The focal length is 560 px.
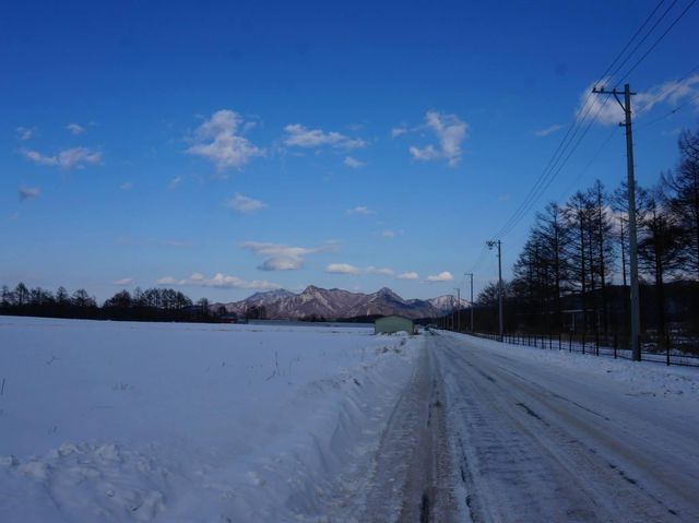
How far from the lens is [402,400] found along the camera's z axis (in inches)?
558

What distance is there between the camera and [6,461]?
5.32 metres

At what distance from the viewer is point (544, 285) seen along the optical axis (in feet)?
234

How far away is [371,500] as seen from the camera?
603 cm

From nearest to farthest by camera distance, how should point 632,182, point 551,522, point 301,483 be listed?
point 551,522, point 301,483, point 632,182

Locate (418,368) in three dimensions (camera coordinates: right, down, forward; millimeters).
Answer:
(3084, 4759, 24922)

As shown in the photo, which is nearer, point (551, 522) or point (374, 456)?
point (551, 522)

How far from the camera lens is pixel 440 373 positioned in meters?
21.9

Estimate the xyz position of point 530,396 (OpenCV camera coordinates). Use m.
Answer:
(4.69, 3.51, 14.53)

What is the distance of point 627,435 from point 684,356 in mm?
17806

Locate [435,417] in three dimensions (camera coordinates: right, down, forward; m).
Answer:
(1.74, 3.16, 11.34)

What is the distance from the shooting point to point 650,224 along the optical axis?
50.7m

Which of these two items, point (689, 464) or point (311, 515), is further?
point (689, 464)

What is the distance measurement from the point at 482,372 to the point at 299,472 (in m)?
16.7

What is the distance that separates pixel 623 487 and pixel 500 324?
5929cm

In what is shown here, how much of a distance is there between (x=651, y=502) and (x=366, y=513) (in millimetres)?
2960

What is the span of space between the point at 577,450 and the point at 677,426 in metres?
3.36

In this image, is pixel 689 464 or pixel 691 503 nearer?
pixel 691 503

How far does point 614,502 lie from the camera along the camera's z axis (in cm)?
582

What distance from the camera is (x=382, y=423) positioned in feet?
35.6

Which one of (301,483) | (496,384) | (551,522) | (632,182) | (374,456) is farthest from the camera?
(632,182)

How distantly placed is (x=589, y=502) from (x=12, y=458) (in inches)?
229

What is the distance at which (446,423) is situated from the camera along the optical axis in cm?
1066
